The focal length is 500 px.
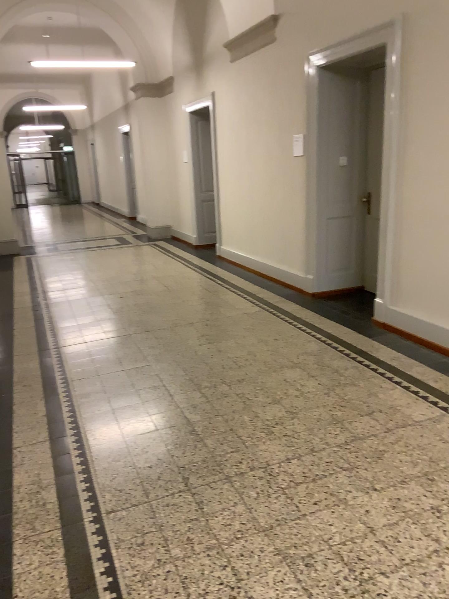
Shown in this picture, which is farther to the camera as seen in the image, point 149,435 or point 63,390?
point 63,390

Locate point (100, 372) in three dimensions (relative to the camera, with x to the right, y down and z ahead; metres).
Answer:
(-0.95, 0.61, 3.81)

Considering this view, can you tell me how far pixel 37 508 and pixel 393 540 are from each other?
1592mm

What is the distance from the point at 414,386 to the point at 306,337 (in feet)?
3.71

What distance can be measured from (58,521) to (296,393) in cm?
169

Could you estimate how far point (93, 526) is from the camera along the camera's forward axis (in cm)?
218

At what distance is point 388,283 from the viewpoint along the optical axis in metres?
4.26

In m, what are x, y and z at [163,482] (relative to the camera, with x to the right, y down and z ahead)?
(-0.30, 0.94, 2.47)

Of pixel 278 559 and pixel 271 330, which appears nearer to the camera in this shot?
pixel 278 559

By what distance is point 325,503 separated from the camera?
2.26 meters

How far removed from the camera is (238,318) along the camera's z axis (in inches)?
190

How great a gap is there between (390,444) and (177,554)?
51.6 inches

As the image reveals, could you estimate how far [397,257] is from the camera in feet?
13.7

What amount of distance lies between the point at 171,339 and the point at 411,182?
2407mm

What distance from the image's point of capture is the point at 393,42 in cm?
381

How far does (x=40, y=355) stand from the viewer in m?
4.20

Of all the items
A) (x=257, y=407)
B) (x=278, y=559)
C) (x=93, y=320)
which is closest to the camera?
(x=278, y=559)

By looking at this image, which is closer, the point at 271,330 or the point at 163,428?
the point at 163,428

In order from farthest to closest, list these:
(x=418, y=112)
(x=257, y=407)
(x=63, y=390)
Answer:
(x=418, y=112) > (x=63, y=390) > (x=257, y=407)

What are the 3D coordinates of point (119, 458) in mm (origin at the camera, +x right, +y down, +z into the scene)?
(-565, 897, 2682)

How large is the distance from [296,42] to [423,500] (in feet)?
14.0

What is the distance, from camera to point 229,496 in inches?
92.2

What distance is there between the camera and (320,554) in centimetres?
197
